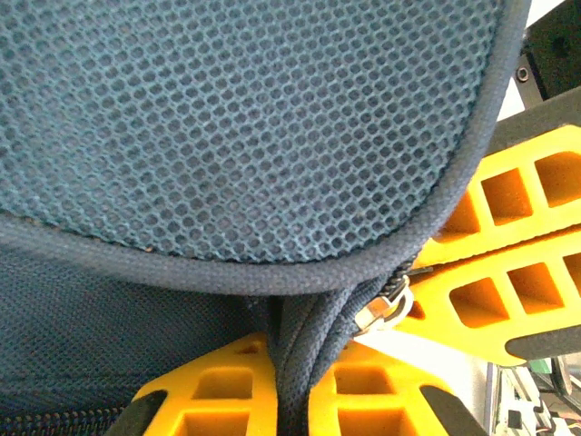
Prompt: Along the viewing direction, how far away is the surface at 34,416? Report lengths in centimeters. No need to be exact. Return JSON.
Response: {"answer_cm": 8}

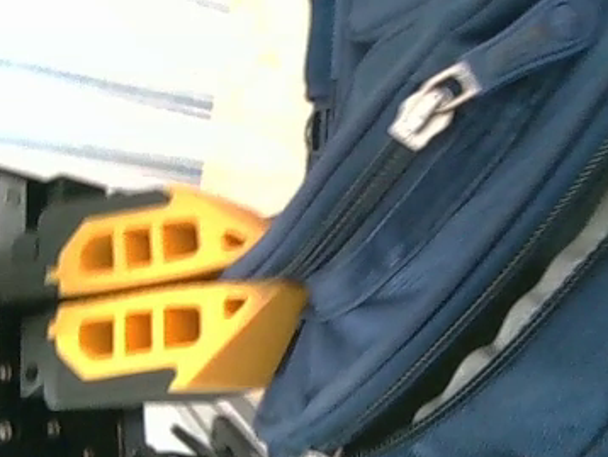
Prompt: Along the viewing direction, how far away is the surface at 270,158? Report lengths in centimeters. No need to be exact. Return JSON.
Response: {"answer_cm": 56}

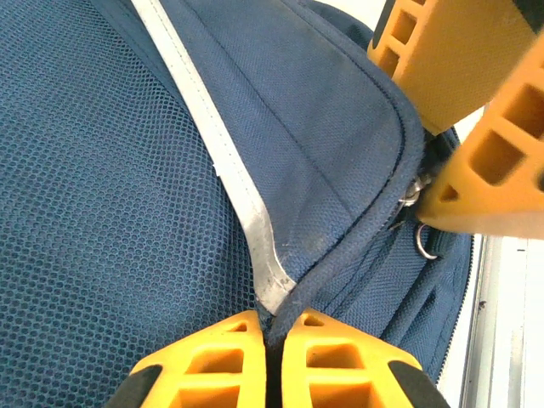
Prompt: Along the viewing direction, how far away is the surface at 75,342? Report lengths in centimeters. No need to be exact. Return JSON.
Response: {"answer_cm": 9}

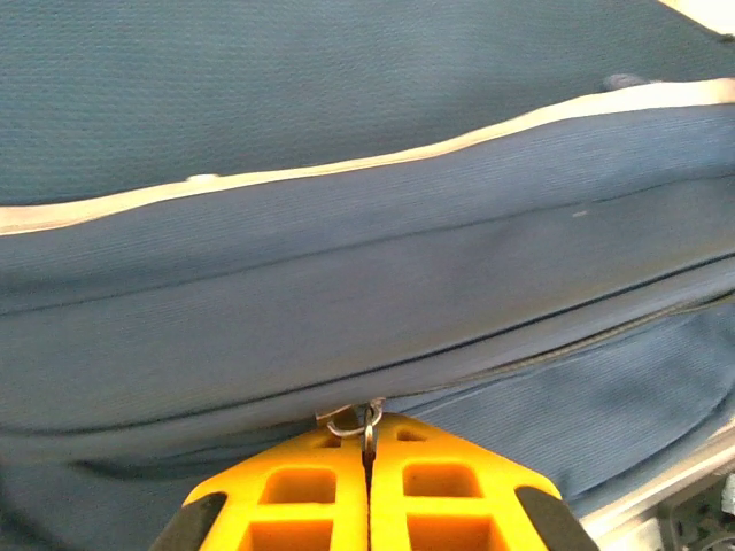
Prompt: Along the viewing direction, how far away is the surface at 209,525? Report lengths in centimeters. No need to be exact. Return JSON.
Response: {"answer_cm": 6}

